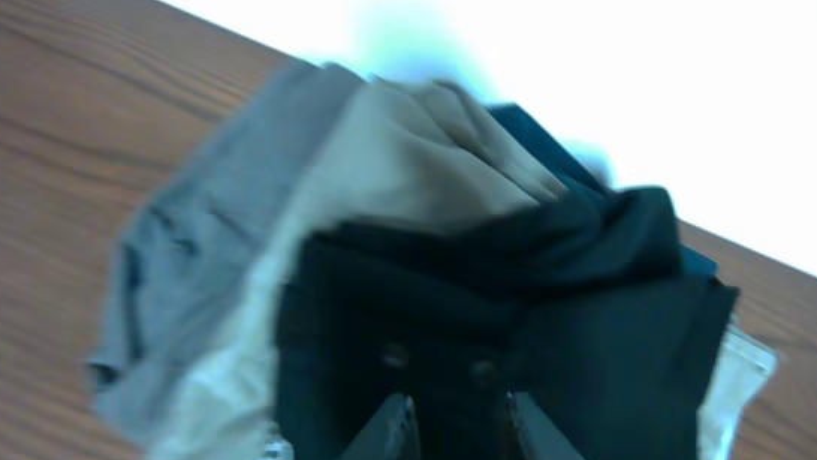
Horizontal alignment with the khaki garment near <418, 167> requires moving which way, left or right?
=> Left.
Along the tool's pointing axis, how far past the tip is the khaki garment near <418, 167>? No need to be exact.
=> About 17cm.
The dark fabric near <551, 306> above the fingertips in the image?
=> Yes.
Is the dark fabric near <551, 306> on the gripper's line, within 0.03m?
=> No.
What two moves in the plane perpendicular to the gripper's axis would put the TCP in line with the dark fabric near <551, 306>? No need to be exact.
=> Right 4cm, down 5cm.
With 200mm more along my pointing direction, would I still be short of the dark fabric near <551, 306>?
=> No.
